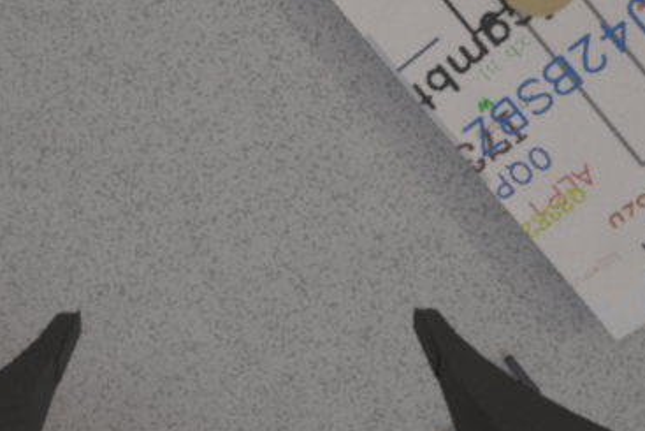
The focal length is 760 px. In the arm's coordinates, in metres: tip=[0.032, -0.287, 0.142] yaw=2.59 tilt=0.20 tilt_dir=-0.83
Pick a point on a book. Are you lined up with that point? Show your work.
Book: pixel (617, 83)
Spot straight below the gripper: (303, 197)
Offset right in the image ≈ 0.103 m
Offset up in the image ≈ 0.046 m
Image right, in the arm's axes = (cos(yaw), sin(yaw)) = (cos(2.59), sin(2.59)) = (-0.852, 0.524)
Image up, in the arm's axes = (-sin(yaw), cos(yaw)) = (-0.524, -0.852)
Move = offset right × image right + offset up × image up = 0.103 × (-0.852, 0.524) + 0.046 × (-0.524, -0.852) = (-0.112, 0.015) m
Target = tip + move = (0.032, -0.287) + (-0.112, 0.015) = (-0.080, -0.272) m
Length of the move = √((-0.112)² + 0.015²) = 0.113 m
Lined up (within 0.02 m)? 0.113 ≥ 0.02, so no
